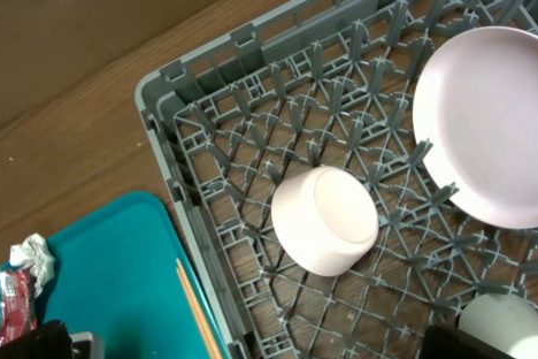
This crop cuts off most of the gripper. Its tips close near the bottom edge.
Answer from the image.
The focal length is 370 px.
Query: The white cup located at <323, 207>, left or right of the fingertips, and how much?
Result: From here, 7.2 centimetres to the right.
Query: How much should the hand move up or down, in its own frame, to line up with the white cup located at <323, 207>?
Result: It's 8.1 centimetres down in the gripper's frame.
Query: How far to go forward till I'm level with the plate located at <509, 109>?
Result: 26.4 centimetres ahead.
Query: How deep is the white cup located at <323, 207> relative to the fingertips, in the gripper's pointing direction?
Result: Something like 25.8 centimetres.
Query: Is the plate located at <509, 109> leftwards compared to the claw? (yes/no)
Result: No
